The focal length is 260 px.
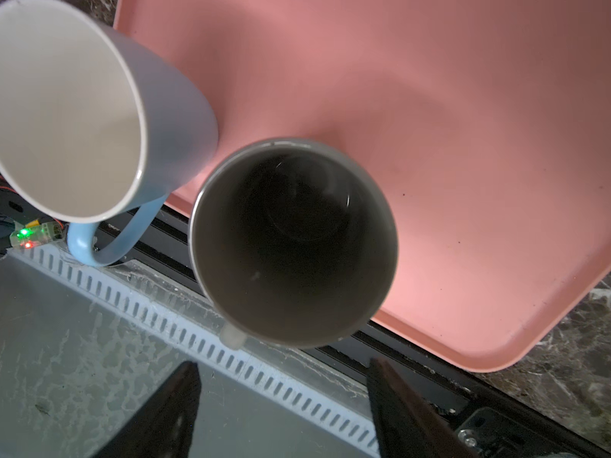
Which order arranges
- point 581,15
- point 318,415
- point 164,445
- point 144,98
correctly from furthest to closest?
1. point 318,415
2. point 581,15
3. point 144,98
4. point 164,445

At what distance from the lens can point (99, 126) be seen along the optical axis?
14.0cm

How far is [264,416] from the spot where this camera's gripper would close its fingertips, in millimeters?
232

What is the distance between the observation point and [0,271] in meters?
0.254

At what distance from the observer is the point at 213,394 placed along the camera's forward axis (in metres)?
0.273

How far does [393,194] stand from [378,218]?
0.371ft

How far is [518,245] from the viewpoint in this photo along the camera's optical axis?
20.4cm

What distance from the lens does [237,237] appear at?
13.5 centimetres

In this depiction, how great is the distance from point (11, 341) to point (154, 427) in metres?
0.392

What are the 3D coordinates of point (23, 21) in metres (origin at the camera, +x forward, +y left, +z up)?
(0.092, 0.111, 0.077)

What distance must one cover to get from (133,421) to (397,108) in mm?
204

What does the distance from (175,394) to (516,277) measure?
0.243 metres

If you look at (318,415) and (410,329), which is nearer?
(410,329)

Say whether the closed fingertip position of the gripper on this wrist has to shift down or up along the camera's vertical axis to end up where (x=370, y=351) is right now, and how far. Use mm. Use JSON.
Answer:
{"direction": "down", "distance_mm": 55}

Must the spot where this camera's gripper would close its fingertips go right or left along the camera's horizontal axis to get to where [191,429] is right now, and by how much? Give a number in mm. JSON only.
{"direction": "left", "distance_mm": 32}

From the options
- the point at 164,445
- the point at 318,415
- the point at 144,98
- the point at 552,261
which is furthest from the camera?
the point at 318,415

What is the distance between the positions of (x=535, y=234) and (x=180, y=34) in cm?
29.2

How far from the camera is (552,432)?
250 millimetres

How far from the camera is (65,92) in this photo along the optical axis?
0.122 m

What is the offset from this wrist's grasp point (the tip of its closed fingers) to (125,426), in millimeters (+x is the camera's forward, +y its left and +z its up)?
(-33, 36, 3)

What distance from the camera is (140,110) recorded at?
0.315 ft

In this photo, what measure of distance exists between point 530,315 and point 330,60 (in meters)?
0.238

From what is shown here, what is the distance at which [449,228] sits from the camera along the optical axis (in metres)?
0.204

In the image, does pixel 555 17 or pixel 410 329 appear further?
pixel 410 329

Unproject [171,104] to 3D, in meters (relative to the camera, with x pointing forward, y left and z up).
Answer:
(0.119, 0.065, 0.057)

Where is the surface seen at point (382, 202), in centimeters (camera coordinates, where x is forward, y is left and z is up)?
(8.9, -2.6, 0.8)

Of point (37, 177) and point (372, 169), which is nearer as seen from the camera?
point (37, 177)
